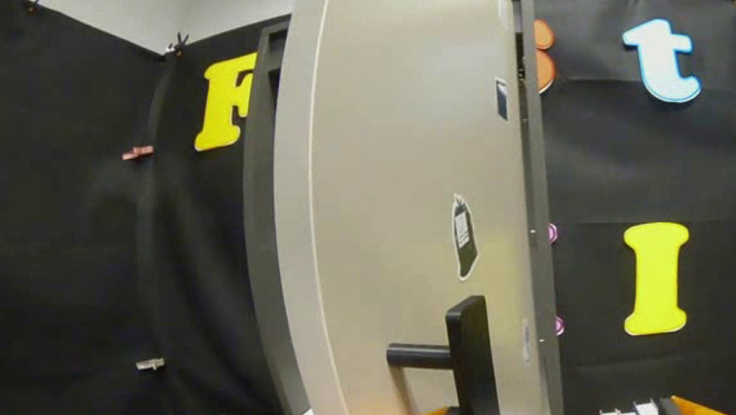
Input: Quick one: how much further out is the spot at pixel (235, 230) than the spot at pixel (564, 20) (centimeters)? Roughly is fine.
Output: 21
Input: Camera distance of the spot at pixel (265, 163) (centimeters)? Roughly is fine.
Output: 56
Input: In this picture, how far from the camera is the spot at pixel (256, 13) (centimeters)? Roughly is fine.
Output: 116
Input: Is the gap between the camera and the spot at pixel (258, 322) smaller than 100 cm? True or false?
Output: True
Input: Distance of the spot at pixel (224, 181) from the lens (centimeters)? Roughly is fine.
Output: 107
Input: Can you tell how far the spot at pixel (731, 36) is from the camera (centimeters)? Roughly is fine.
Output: 68
